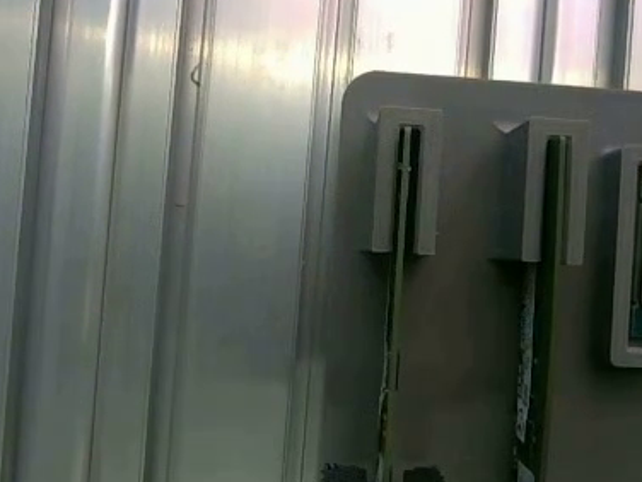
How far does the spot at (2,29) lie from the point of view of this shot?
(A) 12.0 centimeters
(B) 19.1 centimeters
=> (B)
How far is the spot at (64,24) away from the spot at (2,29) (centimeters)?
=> 1.7 centimeters
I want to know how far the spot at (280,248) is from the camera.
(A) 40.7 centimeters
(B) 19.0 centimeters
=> (B)
